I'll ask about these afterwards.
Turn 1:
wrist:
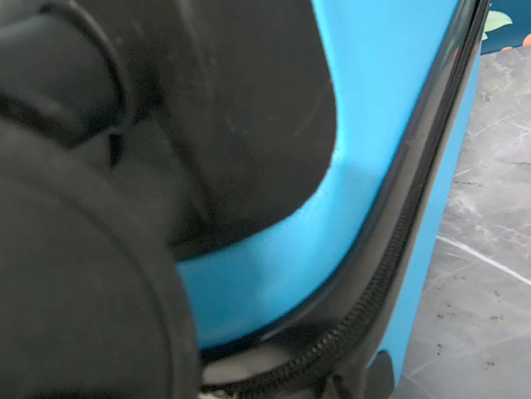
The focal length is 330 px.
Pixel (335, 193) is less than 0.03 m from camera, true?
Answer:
no
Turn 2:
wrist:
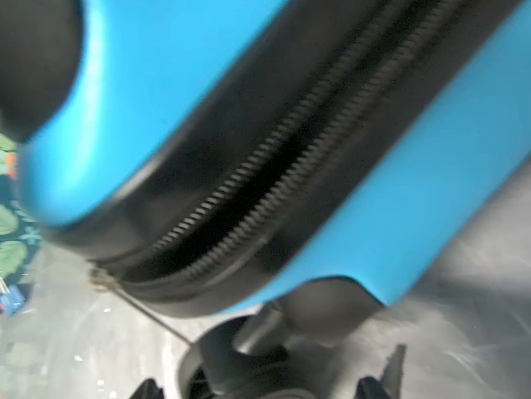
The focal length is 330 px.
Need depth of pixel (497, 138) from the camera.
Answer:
0.102 m
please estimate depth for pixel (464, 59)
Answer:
0.076 m
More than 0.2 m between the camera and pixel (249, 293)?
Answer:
no
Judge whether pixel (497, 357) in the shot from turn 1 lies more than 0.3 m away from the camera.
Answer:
no
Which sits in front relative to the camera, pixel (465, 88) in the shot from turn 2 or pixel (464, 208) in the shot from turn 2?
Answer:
pixel (465, 88) in the shot from turn 2
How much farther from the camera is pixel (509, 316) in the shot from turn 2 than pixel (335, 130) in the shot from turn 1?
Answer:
0.066 m
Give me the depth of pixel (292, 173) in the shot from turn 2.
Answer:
0.072 m
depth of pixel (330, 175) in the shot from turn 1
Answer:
0.072 m
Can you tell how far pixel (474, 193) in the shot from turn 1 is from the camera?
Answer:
0.266 m
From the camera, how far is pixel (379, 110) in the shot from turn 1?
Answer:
0.083 m
